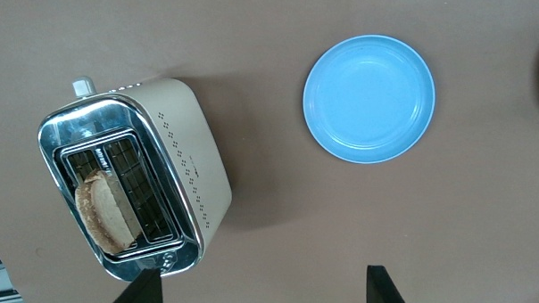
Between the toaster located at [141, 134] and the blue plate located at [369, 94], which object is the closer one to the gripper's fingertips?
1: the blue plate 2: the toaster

2: the toaster

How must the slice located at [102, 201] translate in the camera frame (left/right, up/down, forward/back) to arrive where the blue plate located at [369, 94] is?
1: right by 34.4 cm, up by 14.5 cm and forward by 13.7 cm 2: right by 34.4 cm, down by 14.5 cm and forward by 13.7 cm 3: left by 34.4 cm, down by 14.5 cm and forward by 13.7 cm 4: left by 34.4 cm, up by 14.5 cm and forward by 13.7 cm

1: right by 34.4 cm, up by 14.5 cm and forward by 13.7 cm

